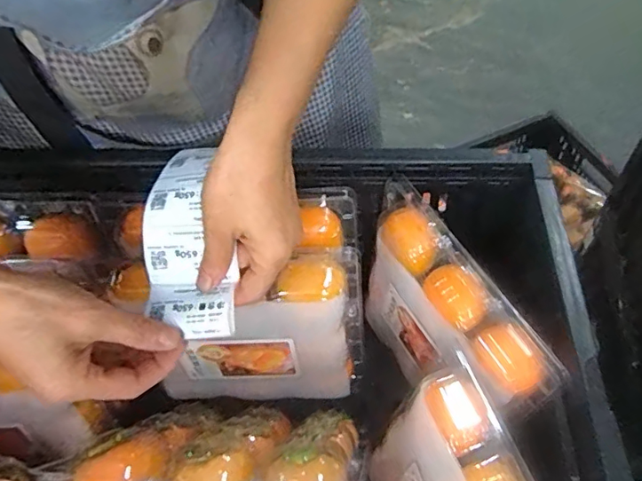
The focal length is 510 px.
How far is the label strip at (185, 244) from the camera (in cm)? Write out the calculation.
Endpoints: (183, 150), (196, 340)
True span ≈ 13.4 cm
Span in pixels = sqrt((196 - 183)^2 + (340 - 150)^2) = 190 px
Depth = focal length * true span / span in pixels = 510 * 13.4 / 190 = 36.0 cm
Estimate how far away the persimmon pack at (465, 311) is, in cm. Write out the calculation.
Endpoints: (384, 188), (555, 392)
True span ≈ 22.3 cm
Span in pixels = sqrt((555 - 384)^2 + (392 - 188)^2) = 266 px
Depth = focal length * true span / span in pixels = 510 * 22.3 / 266 = 42.8 cm
